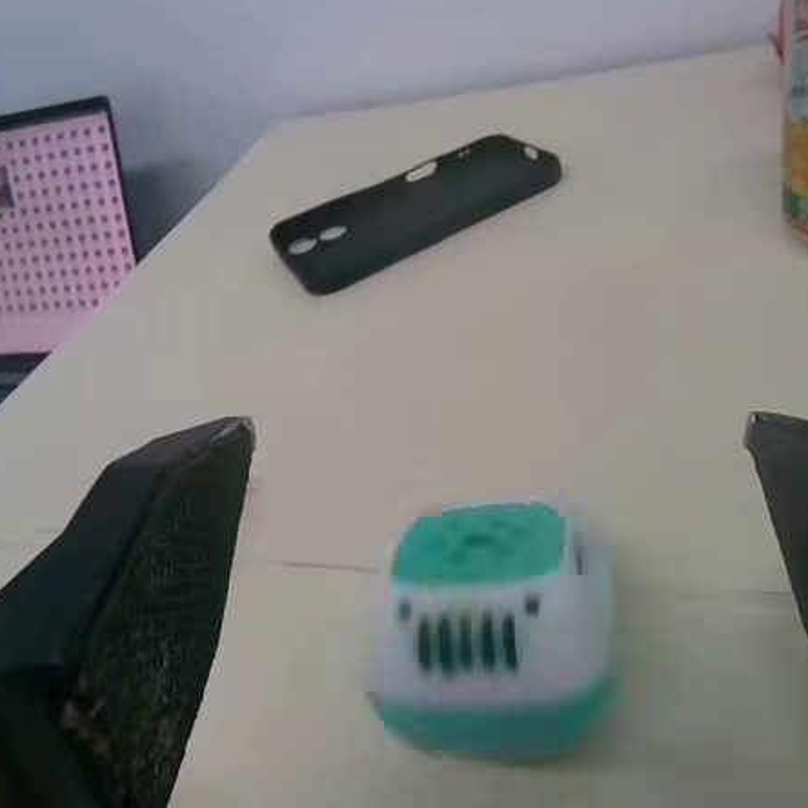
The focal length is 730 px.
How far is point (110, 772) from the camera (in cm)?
6.0
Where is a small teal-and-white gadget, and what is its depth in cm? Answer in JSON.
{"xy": [492, 645], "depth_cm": 14.1}
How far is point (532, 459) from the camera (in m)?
0.219
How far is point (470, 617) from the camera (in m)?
0.145
